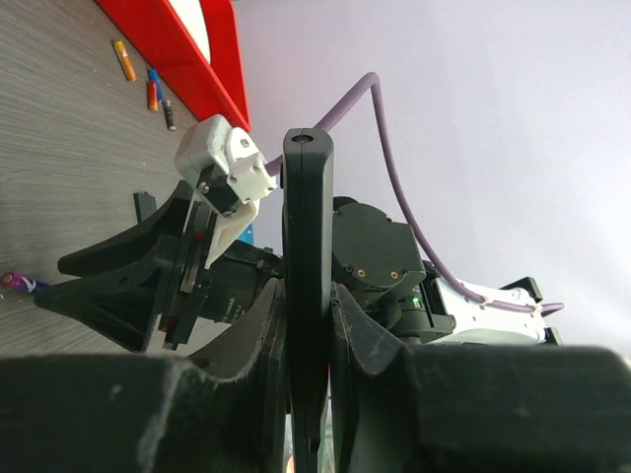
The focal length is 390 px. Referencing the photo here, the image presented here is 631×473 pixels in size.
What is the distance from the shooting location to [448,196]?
84.4 cm

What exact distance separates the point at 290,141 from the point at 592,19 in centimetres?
102.1

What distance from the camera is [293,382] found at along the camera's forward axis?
115mm

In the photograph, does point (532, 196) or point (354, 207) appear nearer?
point (354, 207)

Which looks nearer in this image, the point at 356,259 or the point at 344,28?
the point at 356,259

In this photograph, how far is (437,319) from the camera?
305 millimetres

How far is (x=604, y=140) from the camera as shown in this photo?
2.673ft

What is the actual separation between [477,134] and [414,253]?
0.706m

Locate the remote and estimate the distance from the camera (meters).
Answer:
[308,227], 0.094 meters

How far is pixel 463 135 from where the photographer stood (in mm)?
835

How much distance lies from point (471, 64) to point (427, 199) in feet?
0.997

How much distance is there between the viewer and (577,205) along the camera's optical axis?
82.6 centimetres

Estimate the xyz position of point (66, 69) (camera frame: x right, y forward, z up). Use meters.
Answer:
(-0.227, 0.347, 0.154)

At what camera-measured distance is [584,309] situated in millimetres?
839

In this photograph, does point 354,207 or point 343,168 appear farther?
point 343,168

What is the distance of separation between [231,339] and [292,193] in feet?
0.117

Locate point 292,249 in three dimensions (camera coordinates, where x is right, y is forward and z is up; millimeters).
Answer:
(-6, 97, -3)

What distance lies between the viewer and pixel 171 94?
1.893ft
